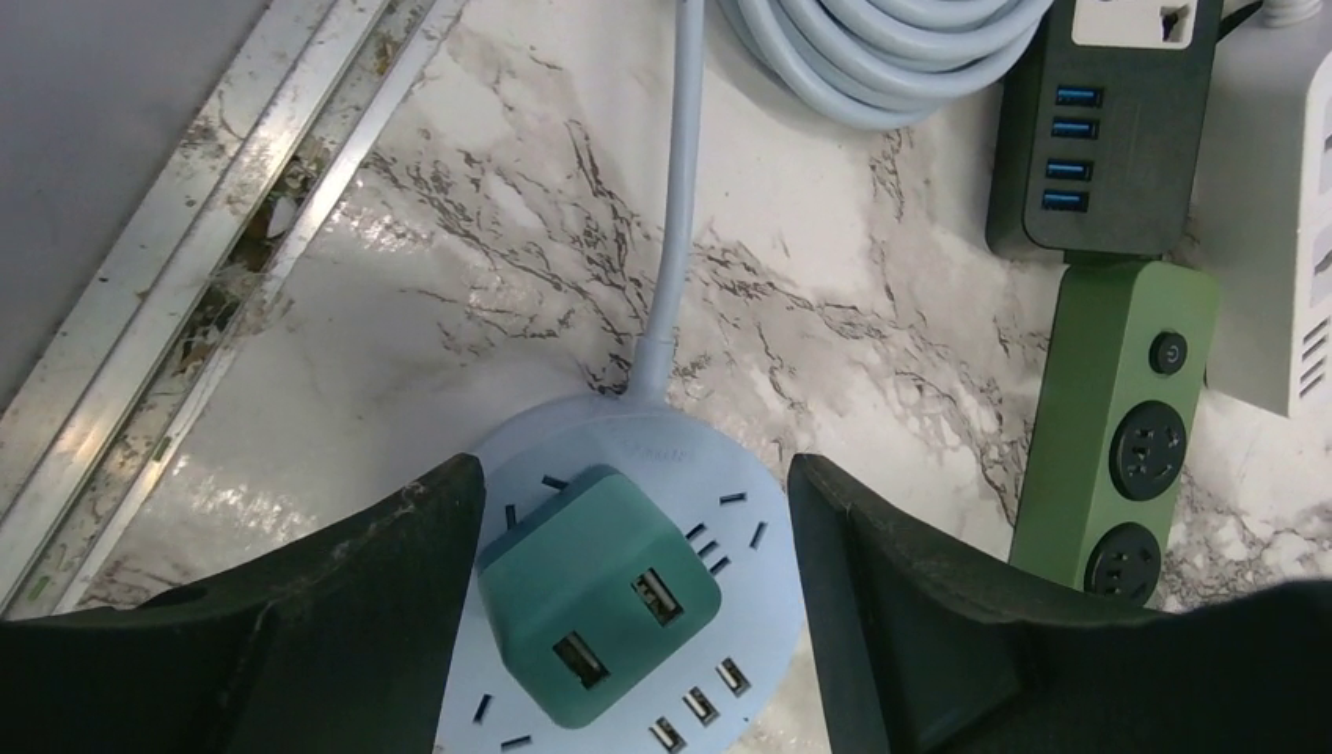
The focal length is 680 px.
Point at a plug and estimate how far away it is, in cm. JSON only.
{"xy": [599, 585], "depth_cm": 12.5}
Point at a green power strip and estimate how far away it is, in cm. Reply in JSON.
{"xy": [1134, 313], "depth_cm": 23.0}
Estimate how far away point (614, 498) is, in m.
0.138
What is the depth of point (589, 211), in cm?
18.9
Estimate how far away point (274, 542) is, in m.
0.171
